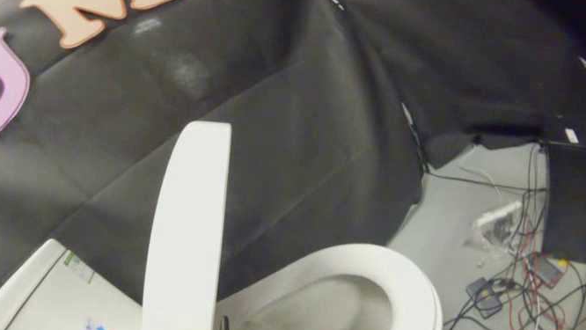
Determine the distance from the spot at pixel (266, 217) to the floor located at (440, 231).

60.6cm

How far away from the viewer does the spot at pixel (40, 65) sit?

45.1cm

Which of these two is further from the camera: the floor located at (440, 231), the spot at pixel (181, 122)?

the floor located at (440, 231)

What distance is the spot at pixel (72, 259) from the camera at?

35.8cm

